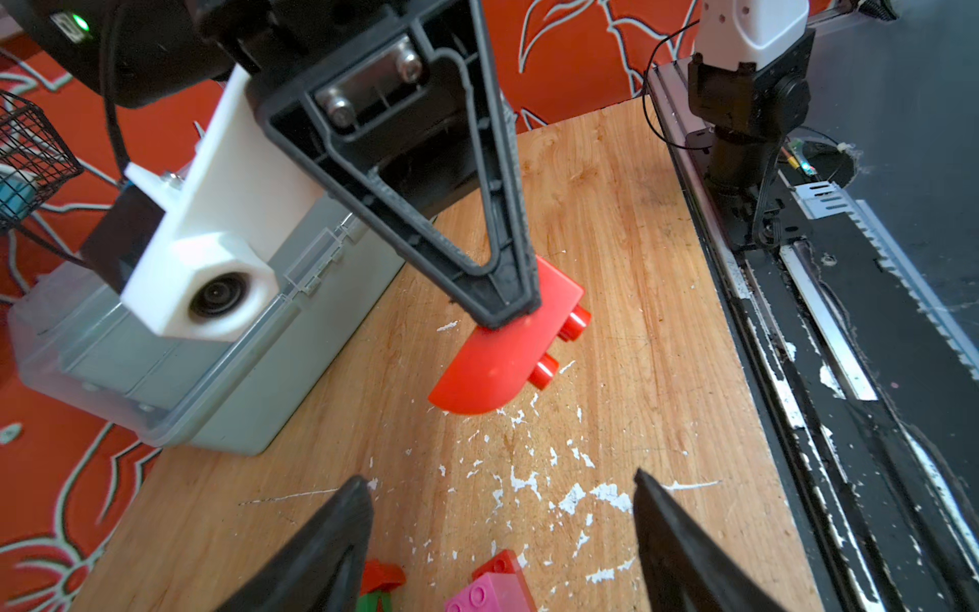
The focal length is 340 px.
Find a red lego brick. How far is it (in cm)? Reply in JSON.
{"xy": [503, 360], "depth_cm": 9.6}
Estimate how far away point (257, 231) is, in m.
0.107
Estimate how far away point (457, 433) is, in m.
0.339
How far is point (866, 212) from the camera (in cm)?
32.3
